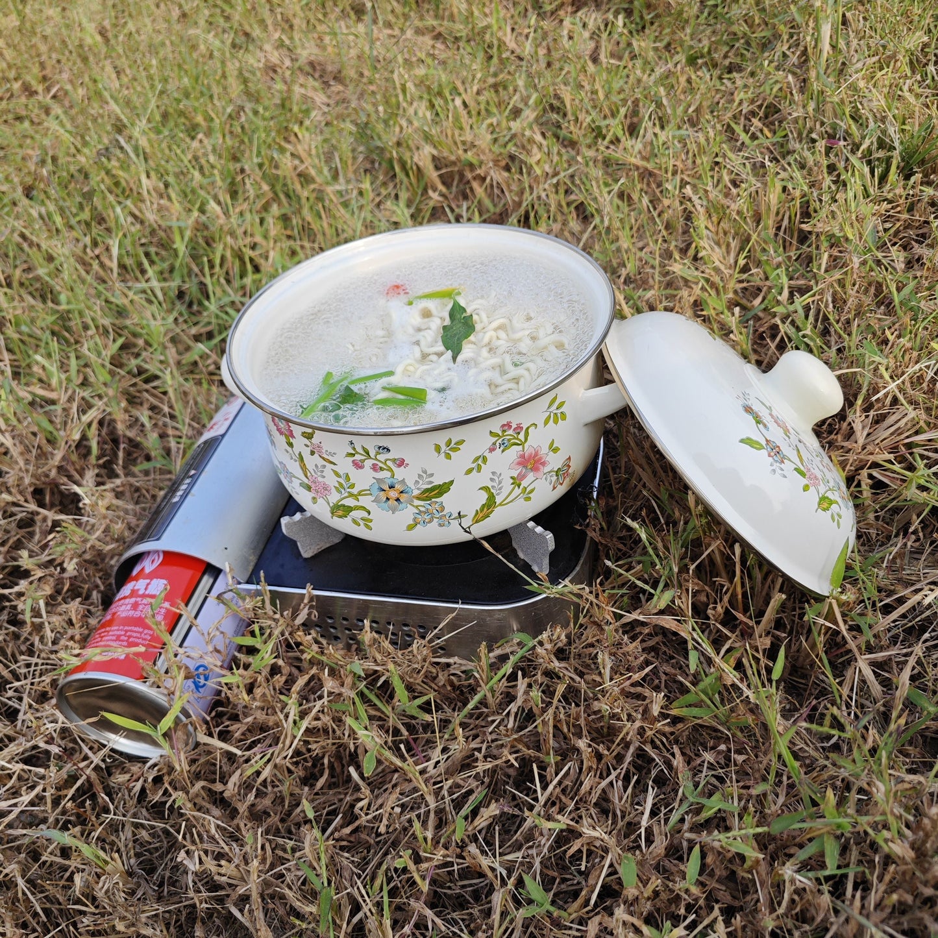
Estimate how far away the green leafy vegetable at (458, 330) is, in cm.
52.2
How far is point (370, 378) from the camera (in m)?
0.515
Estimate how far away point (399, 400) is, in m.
0.495
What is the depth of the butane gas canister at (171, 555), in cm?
57.2
